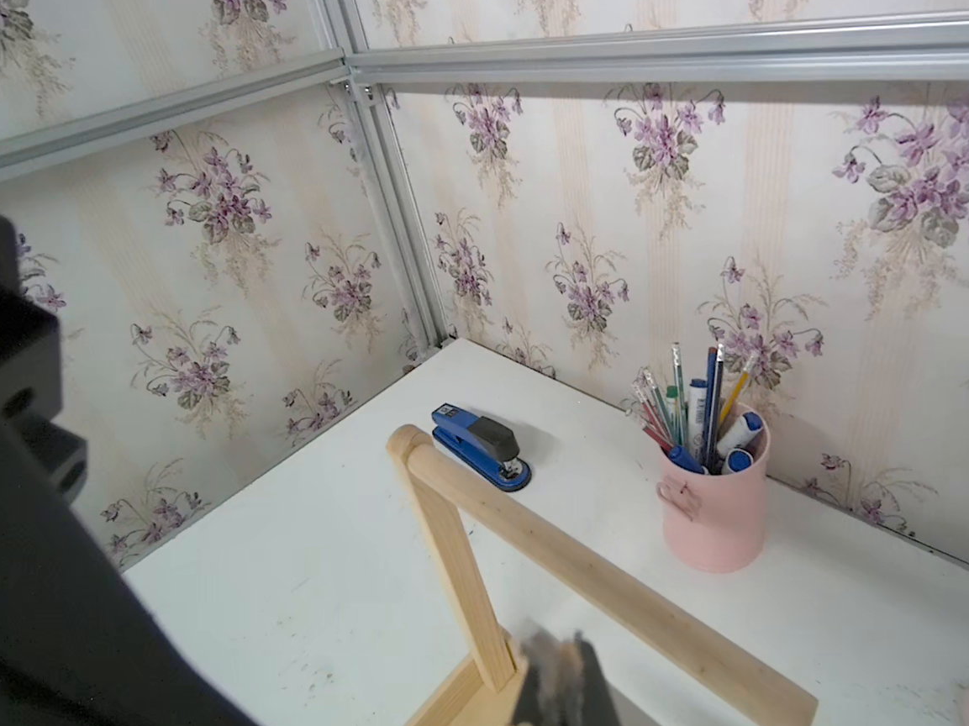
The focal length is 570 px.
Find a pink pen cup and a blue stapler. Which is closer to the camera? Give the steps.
Pink pen cup: pixel (711, 506), depth ≈ 46.2 cm
Blue stapler: pixel (481, 443), depth ≈ 61.4 cm
Compare the depths: 46.2 < 61.4
Closer: pink pen cup
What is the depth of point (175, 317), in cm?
66.7
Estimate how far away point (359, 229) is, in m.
0.807
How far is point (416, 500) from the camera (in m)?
0.333
